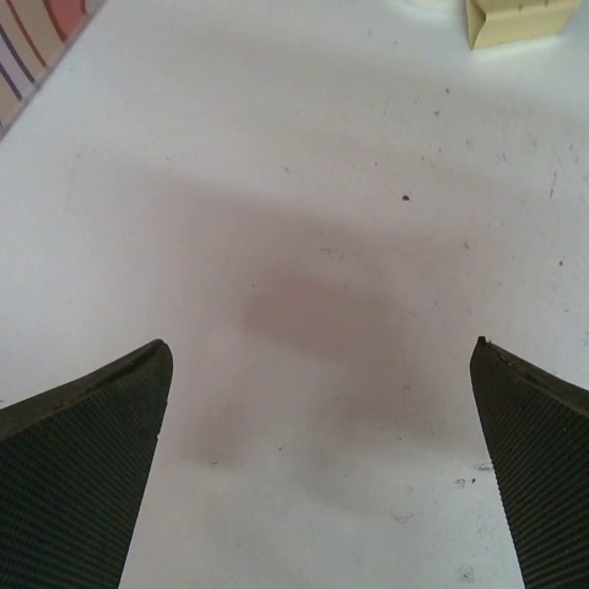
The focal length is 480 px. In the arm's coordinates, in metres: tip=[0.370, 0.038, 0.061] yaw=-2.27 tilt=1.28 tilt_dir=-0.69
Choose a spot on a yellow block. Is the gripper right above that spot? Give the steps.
Yellow block: at (519, 19)
Going straight down, the gripper lands at: (322, 387)
Offset right in the picture ≈ 0.101 m
Offset up in the picture ≈ 0.186 m
Picture right, in the arm's axes = (cos(yaw), sin(yaw)) = (cos(-2.27), sin(-2.27)) = (-0.644, -0.765)
Picture up, in the arm's axes = (-sin(yaw), cos(yaw)) = (0.765, -0.644)
Move = offset right · picture right + offset up · picture up = 0.101 · (-0.644, -0.765) + 0.186 · (0.765, -0.644) = (0.077, -0.197) m
Target = tip + move = (0.370, 0.038) + (0.077, -0.197) = (0.447, -0.159) m
Length of the move = √(0.077² + (-0.197)²) = 0.212 m
Lined up (within 0.02 m)? 0.212 ≥ 0.02, so no
